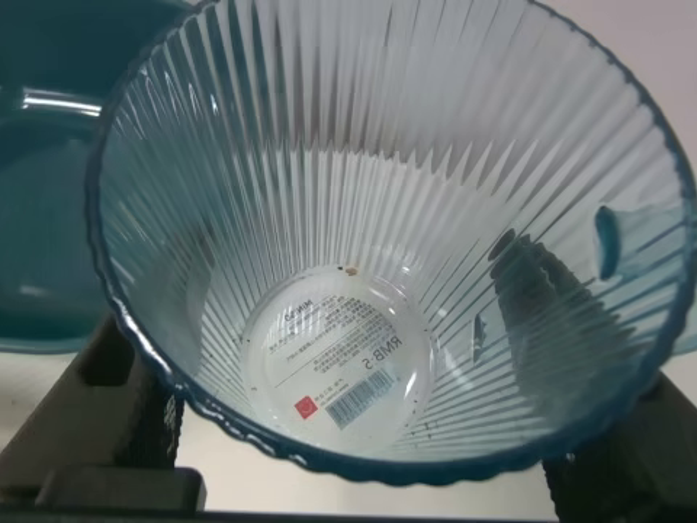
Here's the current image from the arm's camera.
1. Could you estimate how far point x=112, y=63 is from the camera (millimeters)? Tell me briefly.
Relative to the camera, point x=112, y=63 sits at a depth of 289 millimeters.
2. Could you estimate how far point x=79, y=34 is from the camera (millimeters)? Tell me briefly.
Relative to the camera, point x=79, y=34 sits at a depth of 274 millimeters.
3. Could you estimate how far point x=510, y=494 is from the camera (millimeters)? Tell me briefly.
Relative to the camera, point x=510, y=494 sits at a depth of 280 millimeters.
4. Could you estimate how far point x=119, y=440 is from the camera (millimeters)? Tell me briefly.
Relative to the camera, point x=119, y=440 sits at a depth of 67 millimeters.
